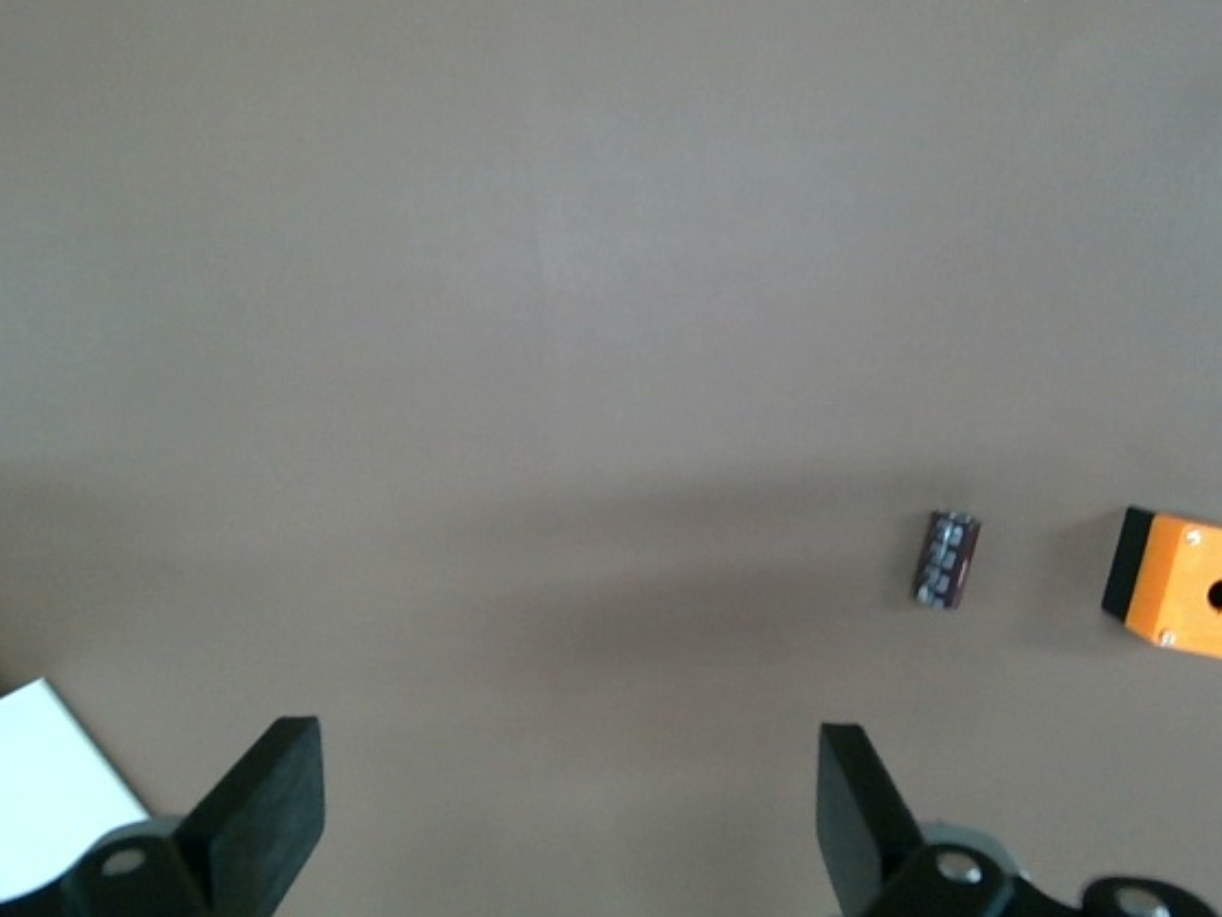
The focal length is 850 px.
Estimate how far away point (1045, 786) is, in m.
0.604
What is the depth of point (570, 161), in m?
0.559
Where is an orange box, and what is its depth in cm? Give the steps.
Pixel: (1192, 586)
Opposite edges: (1184, 649), (1211, 525)
Apparent size = √((1211 − 1184)² + (649 − 525)²) = 127 px
True size ≈ 8.0 cm
Distance = focal length × true size ÷ apparent size = 850 × 8.0 ÷ 127 = 53.5 cm
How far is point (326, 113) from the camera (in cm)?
56.0
